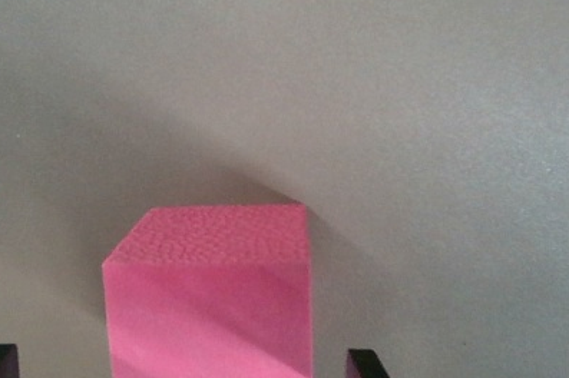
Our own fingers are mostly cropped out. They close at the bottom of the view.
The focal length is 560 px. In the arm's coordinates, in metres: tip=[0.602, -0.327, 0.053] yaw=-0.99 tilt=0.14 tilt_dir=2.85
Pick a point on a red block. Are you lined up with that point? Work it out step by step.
Red block: at (211, 332)
Where the gripper would land: (183, 376)
Offset right in the picture ≈ 0.009 m
Offset up in the picture ≈ 0.016 m
Picture right, in the arm's axes = (cos(yaw), sin(yaw)) = (cos(-0.99), sin(-0.99)) = (0.549, -0.836)
Picture up, in the arm's axes = (-sin(yaw), cos(yaw)) = (0.836, 0.549)
Move = offset right * picture right + offset up * picture up = 0.009 * (0.549, -0.836) + 0.016 * (0.836, 0.549) = (0.018, 0.001) m
Target = tip + move = (0.602, -0.327) + (0.018, 0.001) = (0.620, -0.326) m
Length of the move = sqrt(0.018^2 + 0.001^2) = 0.018 m
Lined up (within 0.02 m)? 0.018 < 0.02, so yes
